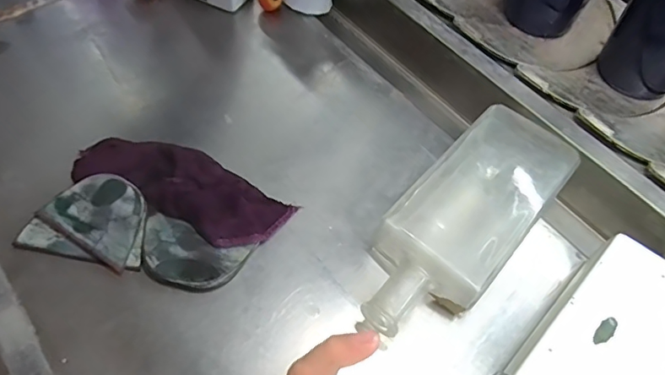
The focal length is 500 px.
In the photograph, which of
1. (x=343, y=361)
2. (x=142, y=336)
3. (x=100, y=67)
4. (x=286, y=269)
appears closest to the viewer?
(x=343, y=361)

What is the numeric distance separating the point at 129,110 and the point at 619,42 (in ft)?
1.55

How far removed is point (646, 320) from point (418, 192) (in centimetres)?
17.9

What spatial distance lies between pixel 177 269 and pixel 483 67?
1.083 feet

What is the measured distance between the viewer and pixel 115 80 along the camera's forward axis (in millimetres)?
489

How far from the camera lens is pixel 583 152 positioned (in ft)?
1.40

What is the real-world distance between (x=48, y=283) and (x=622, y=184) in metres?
0.47

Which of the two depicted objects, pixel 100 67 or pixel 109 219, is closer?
pixel 109 219

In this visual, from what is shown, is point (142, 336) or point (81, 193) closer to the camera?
point (142, 336)

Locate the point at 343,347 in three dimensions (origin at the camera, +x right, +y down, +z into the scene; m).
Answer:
(0.005, 0.068, 0.211)

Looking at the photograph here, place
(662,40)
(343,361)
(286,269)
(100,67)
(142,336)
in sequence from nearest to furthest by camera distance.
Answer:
(343,361) → (142,336) → (286,269) → (662,40) → (100,67)

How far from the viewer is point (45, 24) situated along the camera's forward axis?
51.9cm

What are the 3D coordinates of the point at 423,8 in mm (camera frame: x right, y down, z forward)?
(94, -185, 512)

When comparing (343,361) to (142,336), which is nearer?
(343,361)

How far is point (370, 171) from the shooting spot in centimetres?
45.2

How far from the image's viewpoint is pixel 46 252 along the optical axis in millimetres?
383

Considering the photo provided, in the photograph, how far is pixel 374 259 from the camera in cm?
40.3

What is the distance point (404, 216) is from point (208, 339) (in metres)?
0.17

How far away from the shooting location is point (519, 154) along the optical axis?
41.4cm

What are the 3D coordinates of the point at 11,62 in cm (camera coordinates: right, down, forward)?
(-31.9, -12.5, 49.2)

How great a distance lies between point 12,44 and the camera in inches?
19.90

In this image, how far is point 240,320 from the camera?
364 millimetres

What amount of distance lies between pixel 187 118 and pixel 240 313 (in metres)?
0.21
